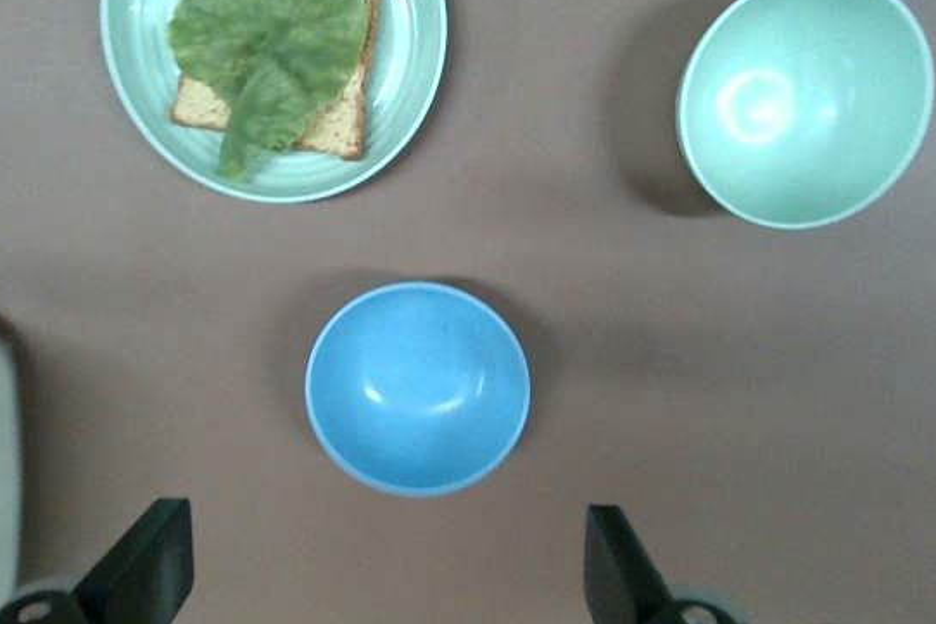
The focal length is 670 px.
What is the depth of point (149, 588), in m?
0.13
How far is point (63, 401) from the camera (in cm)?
46.6
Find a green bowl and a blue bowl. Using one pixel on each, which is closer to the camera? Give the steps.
Green bowl: at (803, 102), depth ~ 40.1 cm
Blue bowl: at (417, 388), depth ~ 45.1 cm
Comparison: 40.1 < 45.1
Closer to the camera: green bowl
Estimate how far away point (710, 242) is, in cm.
43.2
